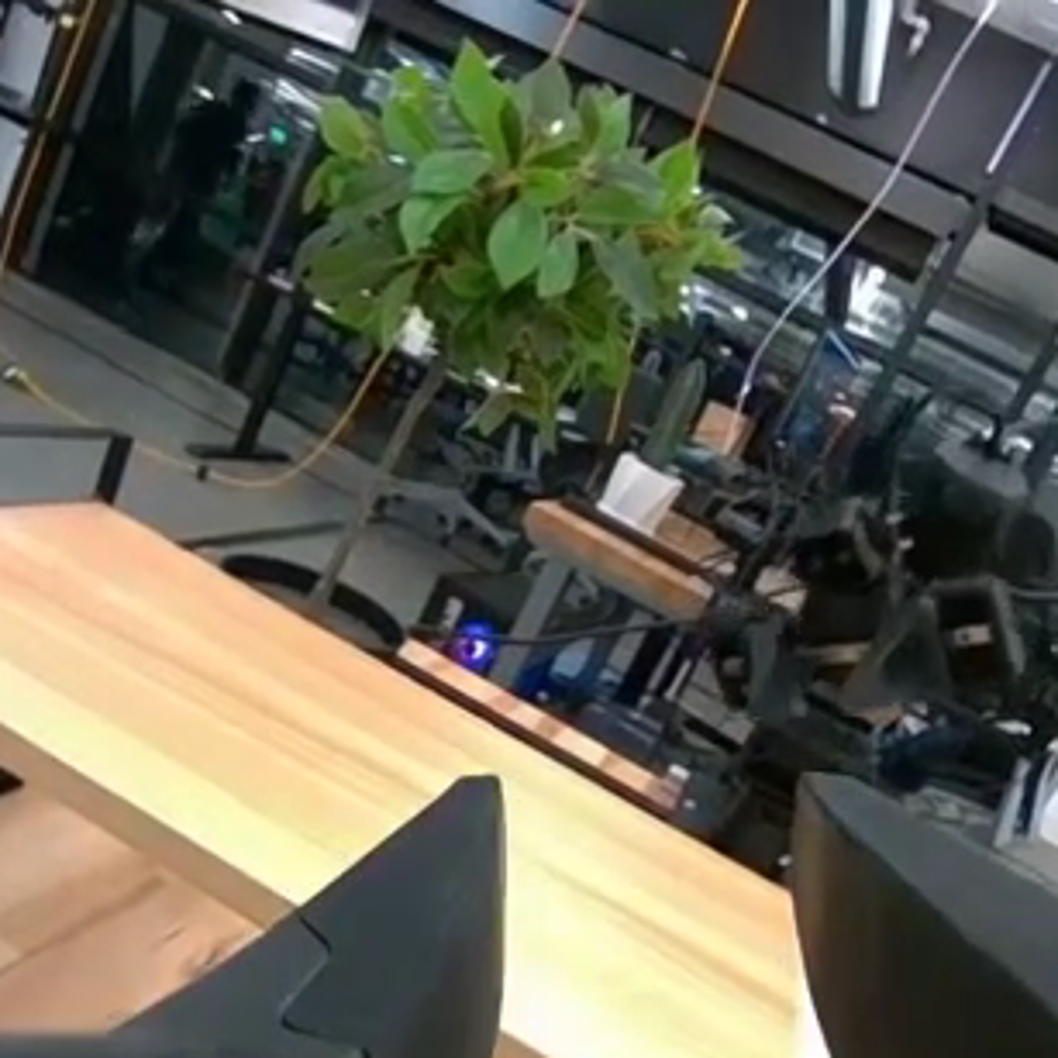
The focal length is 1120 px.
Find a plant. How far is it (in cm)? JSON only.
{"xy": [515, 225], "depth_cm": 52.5}
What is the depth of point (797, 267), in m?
4.493
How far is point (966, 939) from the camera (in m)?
0.071
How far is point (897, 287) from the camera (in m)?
4.406
